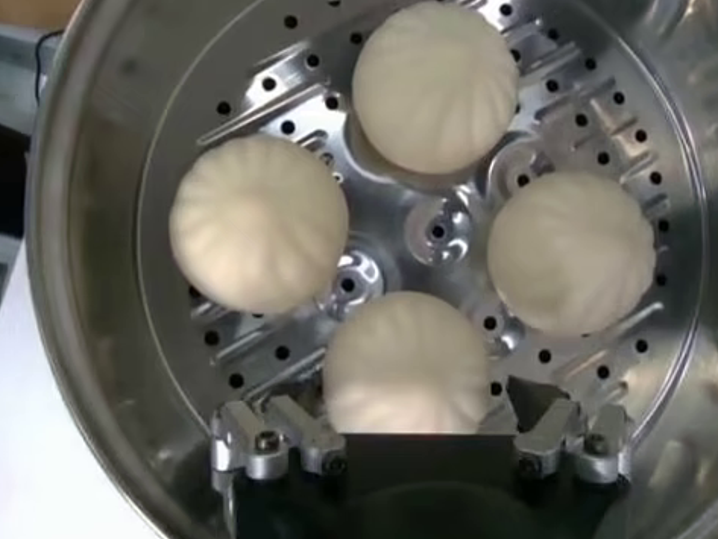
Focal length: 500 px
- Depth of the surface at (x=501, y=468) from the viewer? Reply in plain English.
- In this image, the depth of the surface at (x=501, y=468) is roughly 14.9 cm.
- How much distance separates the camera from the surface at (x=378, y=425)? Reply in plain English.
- Along the camera's viewing axis, the surface at (x=378, y=425) is 22.1 cm out.
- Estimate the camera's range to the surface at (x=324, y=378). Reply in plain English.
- In this image, the depth of the surface at (x=324, y=378) is roughly 23.6 cm.
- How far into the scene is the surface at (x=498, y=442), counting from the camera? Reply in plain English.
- Along the camera's viewing axis, the surface at (x=498, y=442) is 16.1 cm out.
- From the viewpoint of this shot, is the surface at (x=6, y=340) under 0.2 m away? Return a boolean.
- false
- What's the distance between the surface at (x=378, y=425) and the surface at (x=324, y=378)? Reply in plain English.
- The 3D distance between the surface at (x=378, y=425) and the surface at (x=324, y=378) comes to 3.5 cm.
